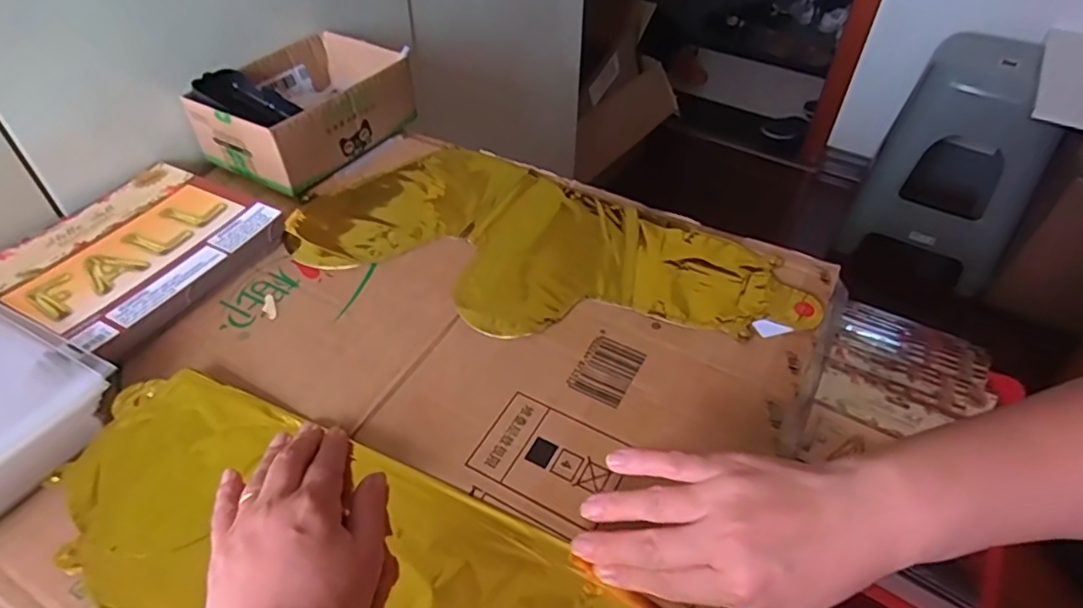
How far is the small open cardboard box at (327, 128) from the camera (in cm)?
62.1
